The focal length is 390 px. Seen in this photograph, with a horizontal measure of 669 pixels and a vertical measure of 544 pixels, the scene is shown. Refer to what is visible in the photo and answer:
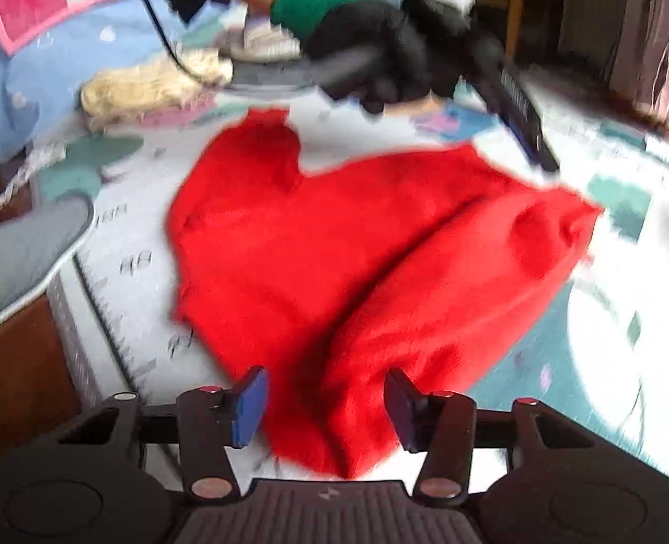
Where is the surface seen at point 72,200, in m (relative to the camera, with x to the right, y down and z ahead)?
(-0.263, -0.075, 0.323)

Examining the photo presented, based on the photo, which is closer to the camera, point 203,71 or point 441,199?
point 441,199

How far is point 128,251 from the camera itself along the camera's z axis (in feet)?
0.98

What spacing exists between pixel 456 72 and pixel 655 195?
438 millimetres

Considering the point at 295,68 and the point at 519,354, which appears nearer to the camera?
the point at 519,354

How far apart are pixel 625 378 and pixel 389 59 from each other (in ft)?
0.95

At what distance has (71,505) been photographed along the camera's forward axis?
0.138ft

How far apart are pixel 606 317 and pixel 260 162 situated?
0.36 metres

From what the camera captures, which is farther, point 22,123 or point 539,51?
point 539,51

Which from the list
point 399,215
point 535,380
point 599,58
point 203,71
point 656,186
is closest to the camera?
point 535,380

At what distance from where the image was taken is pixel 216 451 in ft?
0.22

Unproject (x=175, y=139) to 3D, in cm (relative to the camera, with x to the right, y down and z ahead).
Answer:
(-22.0, -18.5, 48.7)

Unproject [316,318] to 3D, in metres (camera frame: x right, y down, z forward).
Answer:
(-0.011, 0.029, 0.241)

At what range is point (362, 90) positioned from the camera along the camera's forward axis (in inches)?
11.11

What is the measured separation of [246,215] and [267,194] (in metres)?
0.04

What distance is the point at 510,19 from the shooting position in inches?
37.21

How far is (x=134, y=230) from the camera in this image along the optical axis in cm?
32.2

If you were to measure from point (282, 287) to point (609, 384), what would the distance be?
23.7cm

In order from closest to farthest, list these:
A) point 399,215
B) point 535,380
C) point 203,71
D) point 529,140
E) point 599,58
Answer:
point 535,380
point 529,140
point 399,215
point 203,71
point 599,58

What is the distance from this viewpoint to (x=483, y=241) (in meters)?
0.28

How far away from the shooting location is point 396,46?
243 mm

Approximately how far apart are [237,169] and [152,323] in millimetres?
205

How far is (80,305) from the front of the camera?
25.0 cm
